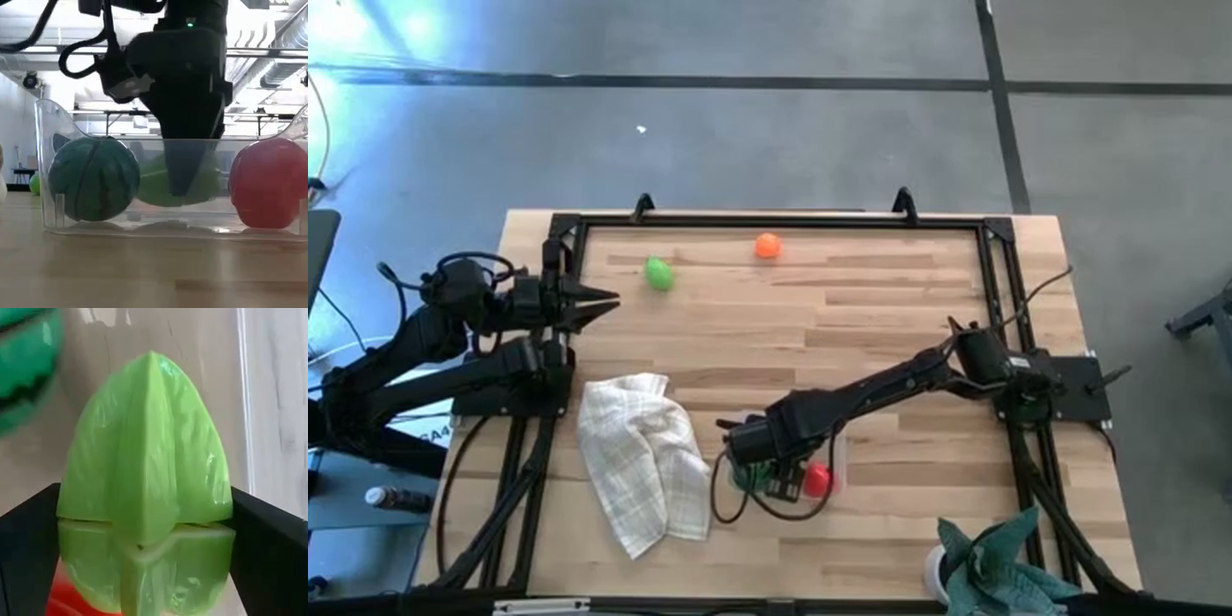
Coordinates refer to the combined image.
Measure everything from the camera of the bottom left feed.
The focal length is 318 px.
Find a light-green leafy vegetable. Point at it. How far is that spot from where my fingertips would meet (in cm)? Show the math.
Where the fingertips would meet: at (141, 496), depth ≈ 10.9 cm
Light-green leafy vegetable: at (145, 460), depth ≈ 7.6 cm
Forward = object depth - fingertip depth = 7.6 - 10.9 = -3.3 cm
Right of the fingertips ≈ -0.2 cm
Down from the fingertips ≈ -1.4 cm
Total distance = sqrt(forward^2 + right^2 + down^2) = sqrt((-3.3)^2 + (-0.2)^2 + (-1.4)^2) = 3.6 cm
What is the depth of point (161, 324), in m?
0.113
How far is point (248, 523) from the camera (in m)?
0.080
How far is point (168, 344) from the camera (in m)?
0.115
